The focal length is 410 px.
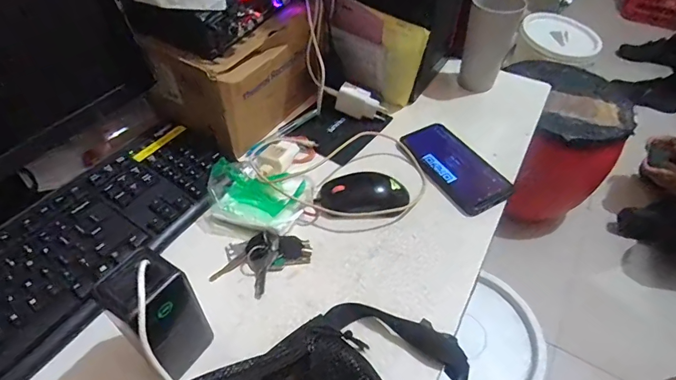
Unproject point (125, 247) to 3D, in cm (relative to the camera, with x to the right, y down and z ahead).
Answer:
(-23.7, 6.4, 46.2)

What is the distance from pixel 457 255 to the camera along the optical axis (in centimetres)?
49.4

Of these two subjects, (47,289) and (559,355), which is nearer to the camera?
(47,289)

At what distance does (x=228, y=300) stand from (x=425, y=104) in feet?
1.57

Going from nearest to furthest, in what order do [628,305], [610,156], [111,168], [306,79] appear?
[111,168] → [306,79] → [610,156] → [628,305]

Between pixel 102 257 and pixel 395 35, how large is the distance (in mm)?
461

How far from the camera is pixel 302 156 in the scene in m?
0.60

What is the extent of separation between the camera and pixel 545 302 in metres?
1.55

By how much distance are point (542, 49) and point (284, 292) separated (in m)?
1.58

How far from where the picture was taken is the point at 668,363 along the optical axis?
135.5 cm

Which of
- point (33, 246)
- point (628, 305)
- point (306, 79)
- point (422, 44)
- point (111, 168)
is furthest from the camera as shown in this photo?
point (628, 305)

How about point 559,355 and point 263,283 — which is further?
point 559,355

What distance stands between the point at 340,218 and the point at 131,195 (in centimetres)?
25.7

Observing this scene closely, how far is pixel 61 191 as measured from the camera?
49.3 cm

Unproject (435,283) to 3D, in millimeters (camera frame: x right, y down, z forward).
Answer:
(110, 105, 465)

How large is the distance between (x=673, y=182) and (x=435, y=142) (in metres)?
1.19

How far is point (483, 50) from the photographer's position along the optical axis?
670mm

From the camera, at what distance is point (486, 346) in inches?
31.56

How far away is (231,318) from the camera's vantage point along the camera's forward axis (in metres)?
0.43

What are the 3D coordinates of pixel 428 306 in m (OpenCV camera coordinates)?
(0.098, 0.125, 0.445)

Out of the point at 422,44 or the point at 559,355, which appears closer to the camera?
the point at 422,44

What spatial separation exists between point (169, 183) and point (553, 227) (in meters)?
1.35

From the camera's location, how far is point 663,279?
1397 millimetres
